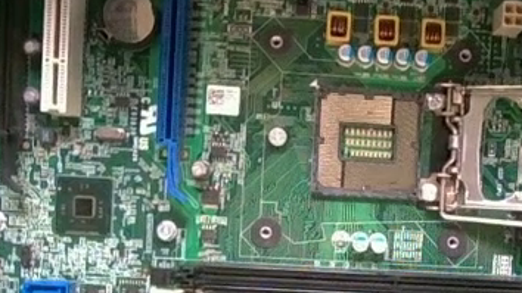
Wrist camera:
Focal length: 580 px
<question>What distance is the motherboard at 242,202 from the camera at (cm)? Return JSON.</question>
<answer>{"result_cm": 23.0}</answer>
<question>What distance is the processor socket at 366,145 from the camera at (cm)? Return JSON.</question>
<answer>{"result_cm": 23.1}</answer>
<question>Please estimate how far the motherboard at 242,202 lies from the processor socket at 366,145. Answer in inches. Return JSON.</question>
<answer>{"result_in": 2.1}</answer>
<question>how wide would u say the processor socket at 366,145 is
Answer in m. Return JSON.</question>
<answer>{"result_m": 0.040}</answer>
